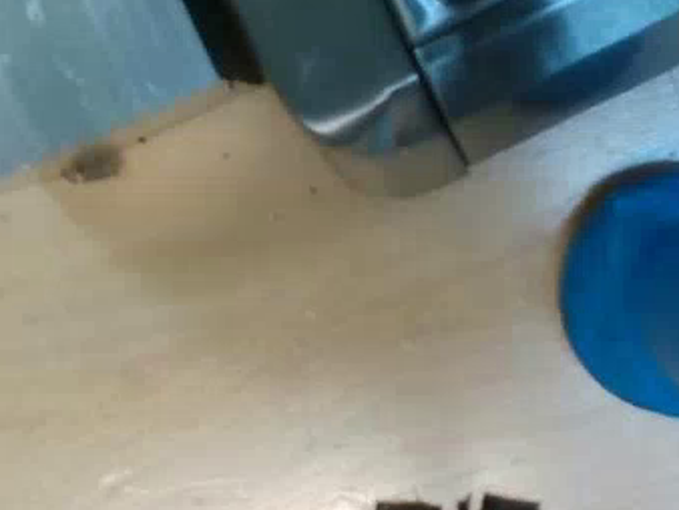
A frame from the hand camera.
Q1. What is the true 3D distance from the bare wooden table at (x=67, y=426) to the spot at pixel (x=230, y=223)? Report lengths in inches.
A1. A straight line from the bare wooden table at (x=67, y=426) to the spot at pixel (x=230, y=223) would be 2 inches long.

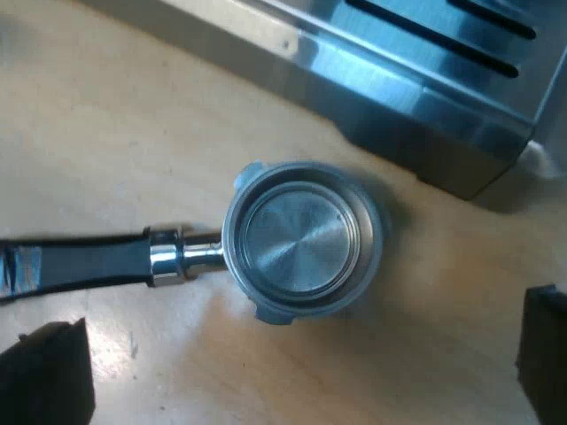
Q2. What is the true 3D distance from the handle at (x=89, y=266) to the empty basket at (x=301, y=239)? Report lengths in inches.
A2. A straight line from the handle at (x=89, y=266) to the empty basket at (x=301, y=239) would be 3 inches long.

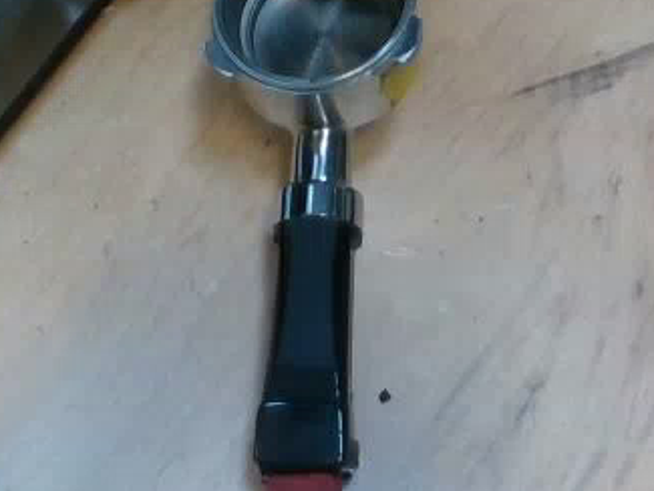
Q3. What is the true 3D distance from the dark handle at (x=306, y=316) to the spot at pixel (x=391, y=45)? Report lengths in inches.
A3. A straight line from the dark handle at (x=306, y=316) to the spot at pixel (x=391, y=45) would be 3 inches long.

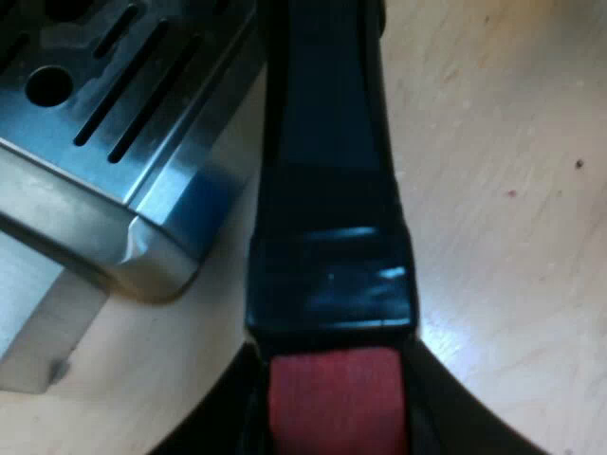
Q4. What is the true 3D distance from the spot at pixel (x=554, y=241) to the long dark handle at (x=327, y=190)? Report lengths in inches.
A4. A straight line from the spot at pixel (x=554, y=241) to the long dark handle at (x=327, y=190) would be 8 inches long.

